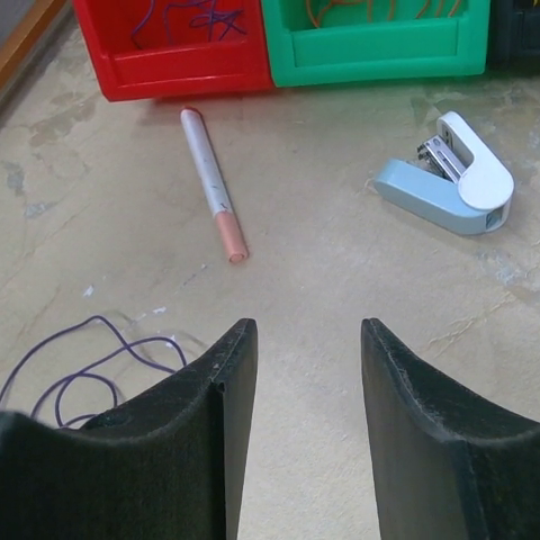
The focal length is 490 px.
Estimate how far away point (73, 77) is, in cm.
38.4
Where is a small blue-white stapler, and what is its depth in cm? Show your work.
Pixel: (457, 194)
Edges: (418, 216), (492, 151)
Apparent span = √((492 − 418)² + (216 − 151)²) = 98 px
Physical span ≈ 4.8 cm
Depth = focal length × physical span ÷ apparent span = 490 × 4.8 ÷ 98 = 24.0 cm
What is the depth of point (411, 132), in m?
0.290
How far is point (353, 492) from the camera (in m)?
0.228
